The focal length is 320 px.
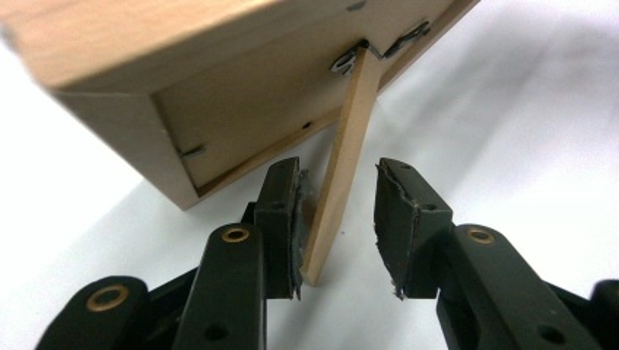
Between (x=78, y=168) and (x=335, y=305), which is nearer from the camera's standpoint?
(x=335, y=305)

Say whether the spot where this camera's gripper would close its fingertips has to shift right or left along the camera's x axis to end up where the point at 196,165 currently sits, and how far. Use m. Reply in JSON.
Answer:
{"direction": "left", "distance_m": 0.047}

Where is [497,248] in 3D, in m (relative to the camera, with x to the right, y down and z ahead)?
(0.037, 0.015, 0.063)

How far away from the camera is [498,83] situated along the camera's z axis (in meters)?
0.194

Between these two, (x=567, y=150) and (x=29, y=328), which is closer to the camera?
(x=29, y=328)

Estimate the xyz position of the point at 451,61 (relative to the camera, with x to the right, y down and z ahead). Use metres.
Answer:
(0.091, -0.073, 0.202)

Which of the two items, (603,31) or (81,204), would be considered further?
(603,31)

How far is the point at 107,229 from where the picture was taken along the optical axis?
0.140 metres

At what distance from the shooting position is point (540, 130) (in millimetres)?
176

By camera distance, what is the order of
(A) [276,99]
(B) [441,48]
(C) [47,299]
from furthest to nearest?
(B) [441,48] > (C) [47,299] > (A) [276,99]

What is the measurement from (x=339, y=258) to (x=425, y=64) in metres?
0.138

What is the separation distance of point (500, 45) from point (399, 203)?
0.196 m

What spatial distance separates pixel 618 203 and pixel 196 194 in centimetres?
19.9

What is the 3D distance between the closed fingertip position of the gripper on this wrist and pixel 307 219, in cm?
3.6

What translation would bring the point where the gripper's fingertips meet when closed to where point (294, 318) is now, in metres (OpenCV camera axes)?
(-0.016, 0.049, 0.010)

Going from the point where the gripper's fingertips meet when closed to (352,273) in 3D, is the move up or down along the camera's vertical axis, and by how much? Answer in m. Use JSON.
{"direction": "down", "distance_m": 0.034}

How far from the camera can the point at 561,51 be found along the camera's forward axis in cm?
21.1

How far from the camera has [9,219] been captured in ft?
0.463

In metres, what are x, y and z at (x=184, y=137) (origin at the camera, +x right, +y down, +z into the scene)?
(-0.032, -0.010, 0.081)

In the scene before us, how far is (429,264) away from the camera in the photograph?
0.072 meters

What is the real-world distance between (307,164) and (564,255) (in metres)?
0.123

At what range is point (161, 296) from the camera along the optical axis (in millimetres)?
64

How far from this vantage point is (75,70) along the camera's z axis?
0.035 m

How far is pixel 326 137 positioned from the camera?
16.9 cm

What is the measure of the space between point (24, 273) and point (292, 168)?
125 mm

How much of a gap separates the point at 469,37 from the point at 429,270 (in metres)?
0.202

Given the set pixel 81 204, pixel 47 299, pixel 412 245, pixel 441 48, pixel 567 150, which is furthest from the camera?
pixel 441 48
